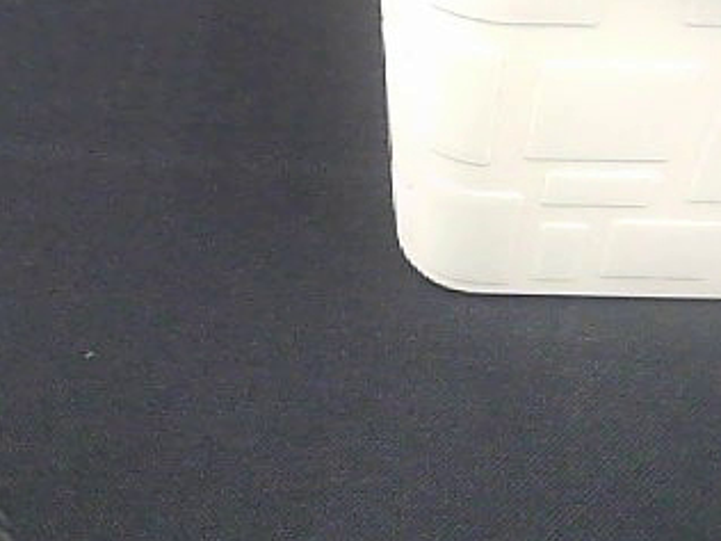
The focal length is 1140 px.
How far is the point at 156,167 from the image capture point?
1.447ft

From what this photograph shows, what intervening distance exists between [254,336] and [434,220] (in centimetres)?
7.7

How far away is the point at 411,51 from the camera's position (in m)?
0.305

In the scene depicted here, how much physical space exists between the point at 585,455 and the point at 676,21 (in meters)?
0.149

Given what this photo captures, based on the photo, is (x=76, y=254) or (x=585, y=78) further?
(x=76, y=254)

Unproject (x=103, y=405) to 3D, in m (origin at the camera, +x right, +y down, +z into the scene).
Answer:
(-0.083, 0.044, 0.376)

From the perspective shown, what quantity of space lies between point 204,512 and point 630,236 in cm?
16.0

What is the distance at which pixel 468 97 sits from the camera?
0.309 m

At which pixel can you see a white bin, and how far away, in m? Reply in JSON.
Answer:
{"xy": [719, 99], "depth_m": 0.304}

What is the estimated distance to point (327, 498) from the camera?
0.357 metres

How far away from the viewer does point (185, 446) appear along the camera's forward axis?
36.8 cm

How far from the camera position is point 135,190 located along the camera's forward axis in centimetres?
43.4

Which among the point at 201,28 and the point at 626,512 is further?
the point at 201,28

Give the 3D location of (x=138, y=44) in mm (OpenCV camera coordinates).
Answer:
(-94, -95, 485)

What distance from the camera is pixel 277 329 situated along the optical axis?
1.298 ft

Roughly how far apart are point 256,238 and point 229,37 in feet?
0.368

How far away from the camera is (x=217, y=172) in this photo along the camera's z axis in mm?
440
